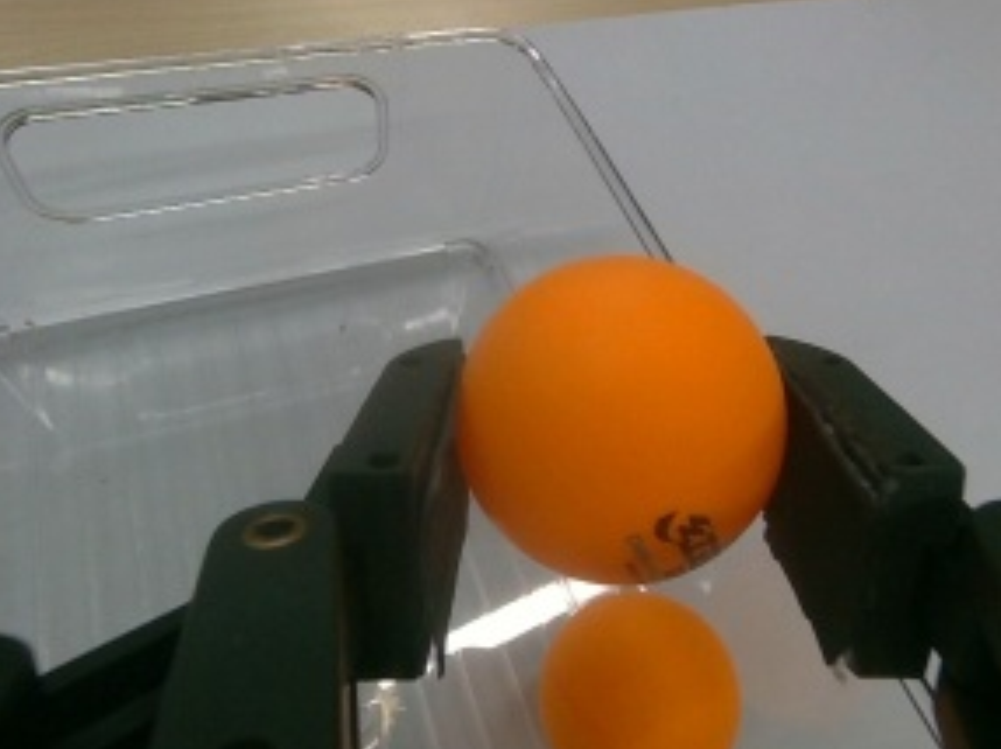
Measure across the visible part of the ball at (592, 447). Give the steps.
Physical size ≈ 3.5 cm
Edge pixels: (506, 534), (734, 306)
Size in pixels = sqrt((734 - 506)^2 + (534 - 306)^2) = 322 px
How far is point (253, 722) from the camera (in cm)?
4.9
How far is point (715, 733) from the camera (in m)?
0.15
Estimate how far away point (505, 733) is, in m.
0.17
